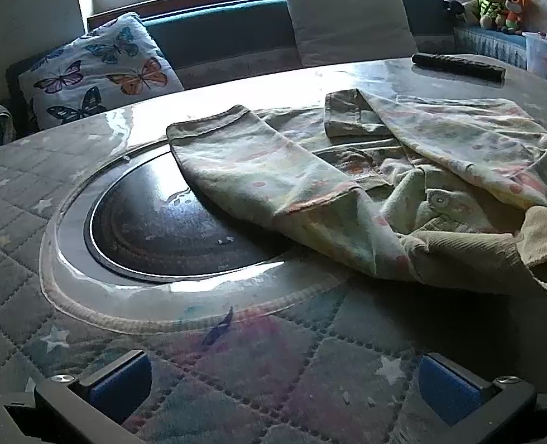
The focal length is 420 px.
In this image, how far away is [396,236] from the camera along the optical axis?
0.763 feet

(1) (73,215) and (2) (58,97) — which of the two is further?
(2) (58,97)

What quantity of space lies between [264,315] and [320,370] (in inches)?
1.97

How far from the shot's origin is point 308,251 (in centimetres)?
27.8

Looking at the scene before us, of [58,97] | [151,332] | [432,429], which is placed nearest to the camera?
[432,429]

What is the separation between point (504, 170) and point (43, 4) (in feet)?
6.958

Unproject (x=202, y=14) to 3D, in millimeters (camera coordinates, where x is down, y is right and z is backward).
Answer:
(-976, -333, -1746)

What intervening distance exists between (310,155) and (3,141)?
163.5 centimetres

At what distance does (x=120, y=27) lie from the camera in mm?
1575

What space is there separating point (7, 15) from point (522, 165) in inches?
86.87

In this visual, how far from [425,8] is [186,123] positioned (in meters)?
1.990

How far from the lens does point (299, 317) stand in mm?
228

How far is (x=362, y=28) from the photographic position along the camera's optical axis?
181.8cm

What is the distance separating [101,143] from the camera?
0.505 m

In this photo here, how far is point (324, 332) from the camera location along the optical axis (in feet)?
0.713

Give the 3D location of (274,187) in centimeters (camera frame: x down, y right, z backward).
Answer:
(-2.6, 0.1, -31.2)

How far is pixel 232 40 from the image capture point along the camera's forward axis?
5.994ft

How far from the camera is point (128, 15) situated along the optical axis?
1624mm

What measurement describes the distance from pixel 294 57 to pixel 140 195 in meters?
1.744

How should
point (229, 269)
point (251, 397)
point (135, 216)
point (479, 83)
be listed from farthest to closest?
point (479, 83) → point (135, 216) → point (229, 269) → point (251, 397)

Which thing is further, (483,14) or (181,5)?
(181,5)

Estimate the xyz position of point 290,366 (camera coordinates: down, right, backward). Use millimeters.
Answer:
(73, 8, -201)
